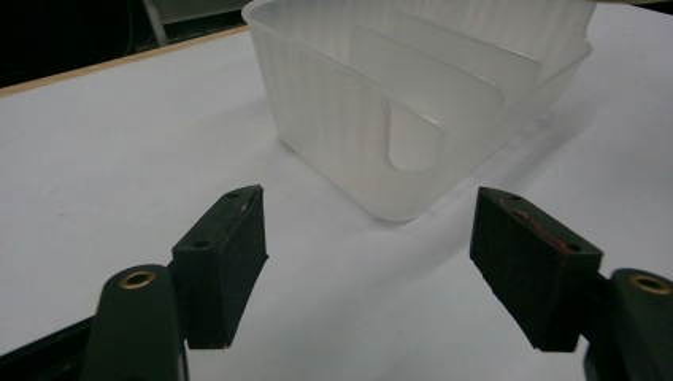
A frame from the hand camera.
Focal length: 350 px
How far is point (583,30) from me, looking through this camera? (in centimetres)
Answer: Roughly 25.9 cm
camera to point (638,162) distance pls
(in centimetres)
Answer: Roughly 24.8 cm
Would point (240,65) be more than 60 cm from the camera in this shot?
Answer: No
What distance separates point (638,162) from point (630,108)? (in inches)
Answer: Roughly 3.0 in
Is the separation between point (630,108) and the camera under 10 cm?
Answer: No
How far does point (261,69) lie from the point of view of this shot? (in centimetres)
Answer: Roughly 21.1 cm
